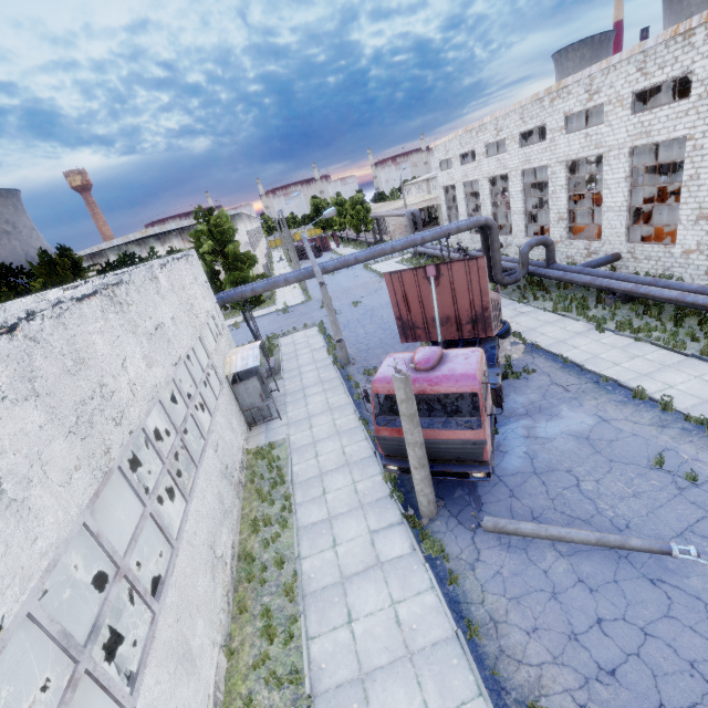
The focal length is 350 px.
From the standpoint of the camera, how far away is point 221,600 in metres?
8.39

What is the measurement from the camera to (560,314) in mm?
18688

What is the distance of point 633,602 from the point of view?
681cm

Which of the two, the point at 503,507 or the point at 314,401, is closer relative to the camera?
the point at 503,507

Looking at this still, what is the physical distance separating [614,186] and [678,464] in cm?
1827

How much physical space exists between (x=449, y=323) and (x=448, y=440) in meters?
4.25

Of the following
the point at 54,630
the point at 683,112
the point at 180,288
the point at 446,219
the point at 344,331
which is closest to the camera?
the point at 54,630

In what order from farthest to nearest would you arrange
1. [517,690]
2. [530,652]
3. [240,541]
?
[240,541]
[530,652]
[517,690]

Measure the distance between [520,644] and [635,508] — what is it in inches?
172

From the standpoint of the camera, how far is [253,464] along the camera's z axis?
45.5ft

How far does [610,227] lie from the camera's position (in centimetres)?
2166

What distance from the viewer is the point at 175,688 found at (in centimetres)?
584

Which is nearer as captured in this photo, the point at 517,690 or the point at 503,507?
the point at 517,690

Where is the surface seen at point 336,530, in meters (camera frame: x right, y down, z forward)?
(-0.49, 5.01, 10.05)

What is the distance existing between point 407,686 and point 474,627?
1.61 m

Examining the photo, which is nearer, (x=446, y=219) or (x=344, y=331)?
(x=344, y=331)

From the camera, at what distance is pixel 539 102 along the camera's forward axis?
23688 mm

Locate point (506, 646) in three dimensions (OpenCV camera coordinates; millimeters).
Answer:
(2879, 5537, 6699)

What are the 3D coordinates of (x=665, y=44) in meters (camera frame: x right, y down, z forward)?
(14.18, -14.08, 16.12)

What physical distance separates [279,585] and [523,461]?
762 cm

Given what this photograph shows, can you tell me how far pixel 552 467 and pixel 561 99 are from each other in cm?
2365

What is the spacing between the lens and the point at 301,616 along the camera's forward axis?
8.02m

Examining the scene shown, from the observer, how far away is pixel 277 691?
22.9ft
